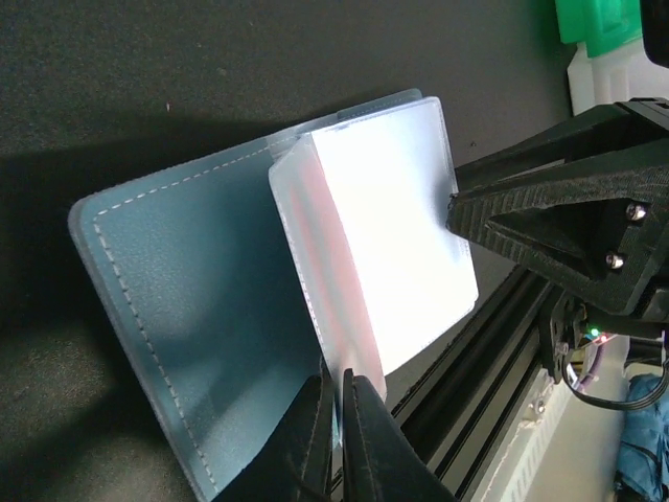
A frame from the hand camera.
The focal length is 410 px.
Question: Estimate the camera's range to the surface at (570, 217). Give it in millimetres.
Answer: Looks like 175 mm.

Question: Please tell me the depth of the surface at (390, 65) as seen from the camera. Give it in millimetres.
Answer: It's about 171 mm away.

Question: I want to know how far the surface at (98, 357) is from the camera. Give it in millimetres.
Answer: It's 94 mm away.

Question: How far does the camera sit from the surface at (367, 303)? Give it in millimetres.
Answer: I'd estimate 143 mm.

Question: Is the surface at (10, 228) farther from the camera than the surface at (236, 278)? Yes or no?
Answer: no

